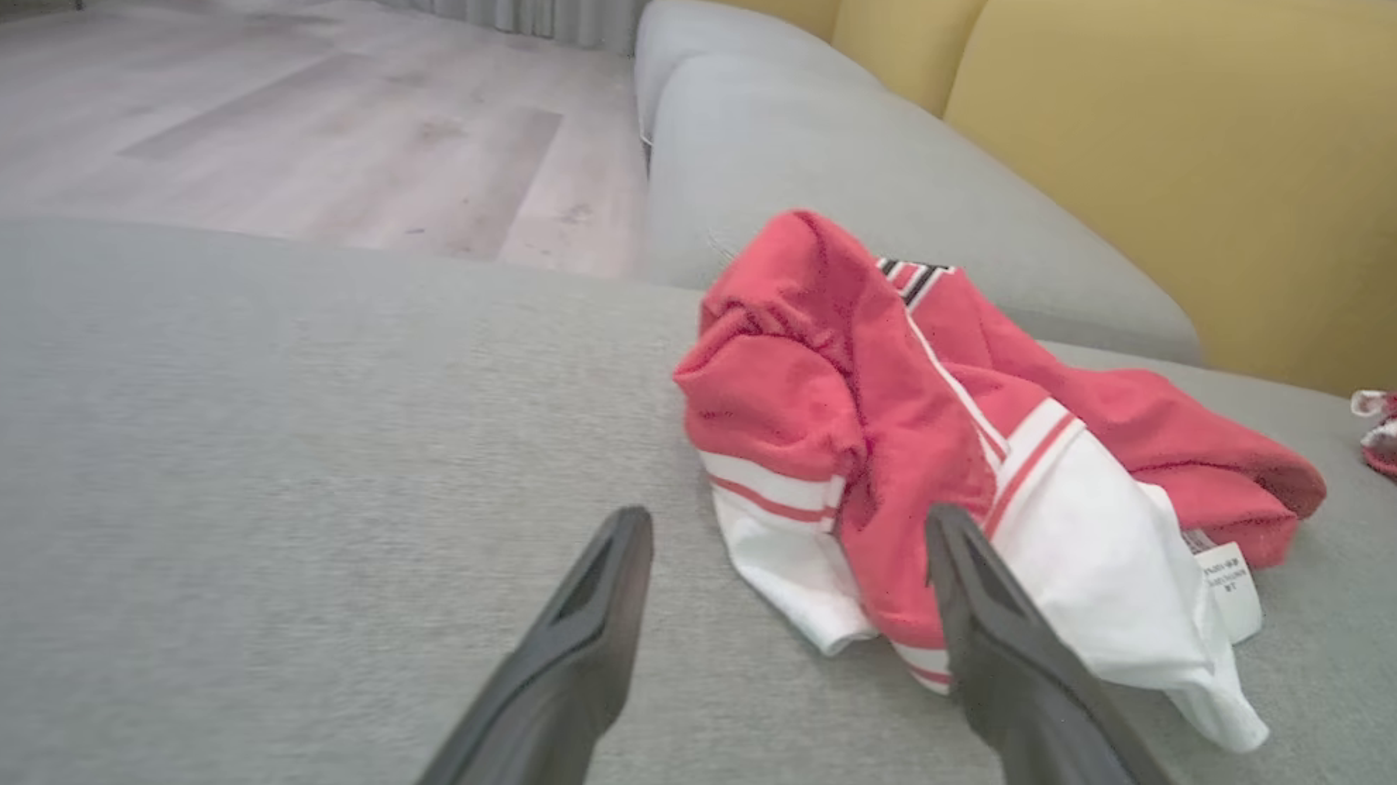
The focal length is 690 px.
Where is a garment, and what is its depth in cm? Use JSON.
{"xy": [881, 403], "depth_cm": 21.1}
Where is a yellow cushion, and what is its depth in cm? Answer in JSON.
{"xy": [1365, 164], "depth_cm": 62.2}
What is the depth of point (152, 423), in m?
0.217
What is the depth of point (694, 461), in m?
0.258
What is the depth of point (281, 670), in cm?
16.4
